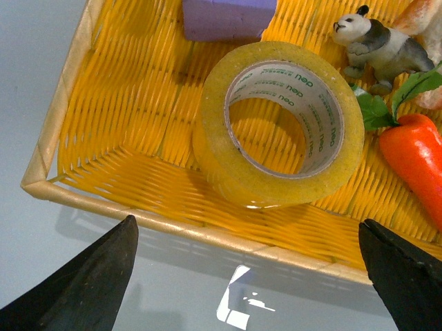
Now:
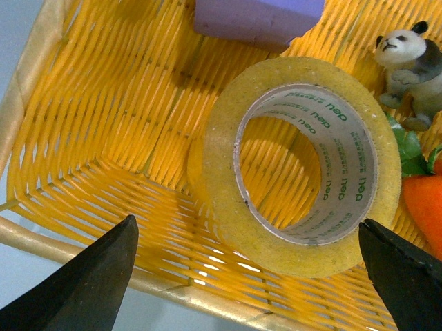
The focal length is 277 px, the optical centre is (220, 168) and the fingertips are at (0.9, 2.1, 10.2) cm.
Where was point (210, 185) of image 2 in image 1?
[209, 138]
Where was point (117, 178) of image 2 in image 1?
[137, 160]
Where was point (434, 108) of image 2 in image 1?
[391, 73]
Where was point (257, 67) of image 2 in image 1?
[234, 52]
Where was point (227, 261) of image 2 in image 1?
[234, 212]
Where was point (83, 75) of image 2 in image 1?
[106, 77]
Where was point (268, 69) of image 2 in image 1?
[243, 52]
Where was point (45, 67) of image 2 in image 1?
[81, 70]
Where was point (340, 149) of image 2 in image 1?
[314, 112]
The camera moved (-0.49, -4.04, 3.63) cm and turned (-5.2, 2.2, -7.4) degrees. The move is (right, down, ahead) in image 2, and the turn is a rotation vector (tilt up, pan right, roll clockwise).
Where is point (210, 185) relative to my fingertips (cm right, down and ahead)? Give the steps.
Same point in image 1: (209, 138)
Lens distortion: small
Corrected for the turn = (209, 138) rotated by (5.2, -2.2, 7.4) degrees = (204, 110)
Disparity in y = 110 - 185 = -75 px
Pixels from centre = 110 - 168 = -58 px
Depth = (focal length · move down - pixels from centre · move ahead) / disparity = (277 · (-4.04) - (-58) · 3.63) / (-75) = (-1119.08 - (-210.54)) / (-75) = -908.54 / (-75) = 12.1 cm
Right of the camera = (x - centre x) · depth / focal length = (210 - 220) · 12.1 / 277 = -0.4 cm
Down from the camera = (y - centre y) · depth / focal length = (185 - 168) · 12.1 / 277 = 0.7 cm
Offset = (right, down, depth) - fingertips = (-0.4, 0.7, 12.1) - (0.9, 2.1, 10.2) = (-1.3, -1.4, 1.9) cm
If I closed now, would that point be between the fingertips? no
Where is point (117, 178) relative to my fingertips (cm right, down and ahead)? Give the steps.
Same point in image 1: (137, 160)
Lens distortion: small
Corrected for the turn = (137, 160) rotated by (5.2, -2.2, 7.4) degrees = (128, 123)
Disparity in y = 123 - 178 = -55 px
Pixels from centre = 123 - 168 = -45 px
Depth = (focal length · move down - pixels from centre · move ahead) / disparity = (277 · (-4.04) - (-45) · 3.63) / (-55) = (-1119.08 - (-163.35)) / (-55) = -955.73 / (-55) = 17.4 cm
Right of the camera = (x - centre x) · depth / focal length = (117 - 220) · 17.4 / 277 = -6.5 cm
Down from the camera = (y - centre y) · depth / focal length = (178 - 168) · 17.4 / 277 = 0.6 cm
Offset = (right, down, depth) - fingertips = (-6.5, 0.6, 17.4) - (0.9, 2.1, 10.2) = (-7.4, -1.5, 7.2) cm
If I closed now, would that point be between the fingertips? no
